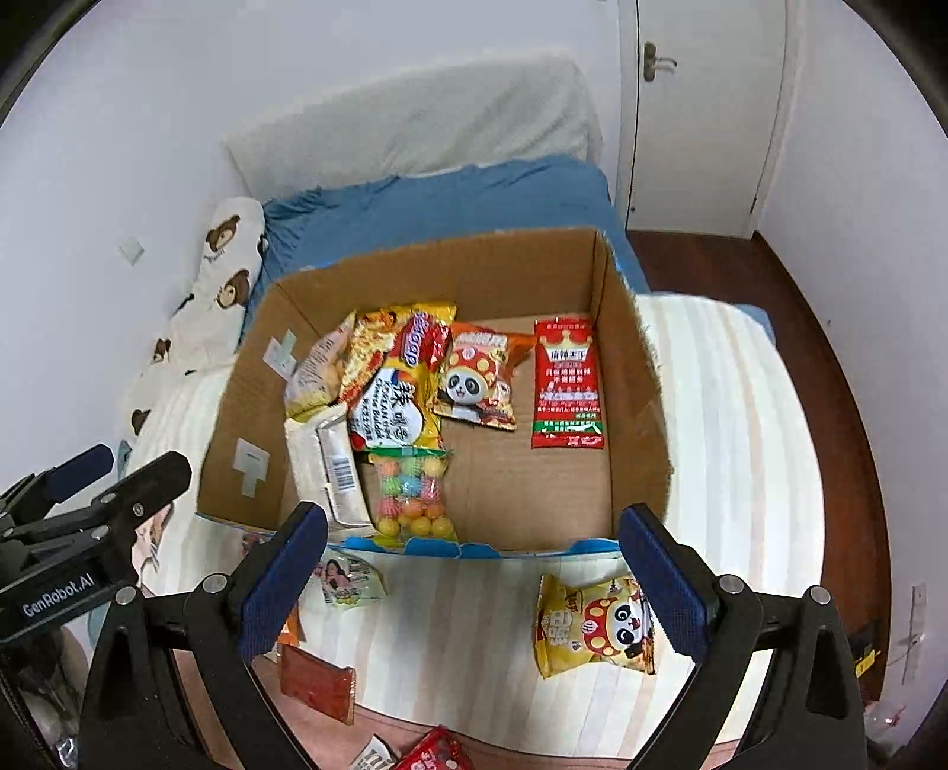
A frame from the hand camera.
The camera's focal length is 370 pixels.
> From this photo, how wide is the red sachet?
Around 2.4 inches
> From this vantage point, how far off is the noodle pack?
Around 12.8 inches
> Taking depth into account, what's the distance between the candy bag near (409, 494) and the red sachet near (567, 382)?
Around 6.6 inches
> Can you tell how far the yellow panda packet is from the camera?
Around 8.2 inches
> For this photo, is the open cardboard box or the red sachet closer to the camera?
The open cardboard box
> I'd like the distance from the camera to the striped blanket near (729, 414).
Around 11.0 inches
